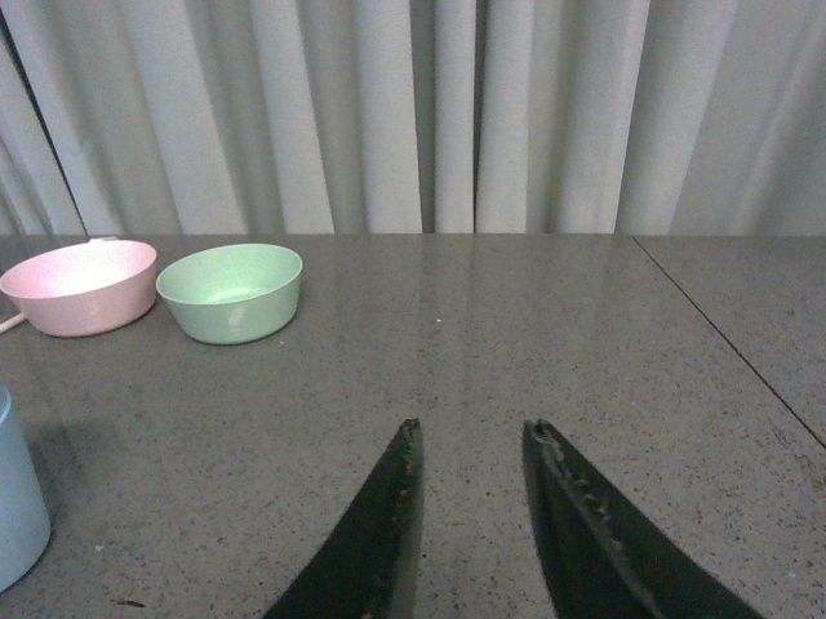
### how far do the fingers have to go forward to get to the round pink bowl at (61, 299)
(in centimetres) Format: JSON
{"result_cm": 27.0}

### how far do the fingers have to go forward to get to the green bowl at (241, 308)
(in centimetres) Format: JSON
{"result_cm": 25.9}

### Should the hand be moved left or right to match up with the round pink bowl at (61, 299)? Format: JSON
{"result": "left"}

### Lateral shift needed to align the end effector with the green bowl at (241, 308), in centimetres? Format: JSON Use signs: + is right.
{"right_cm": -13.8}

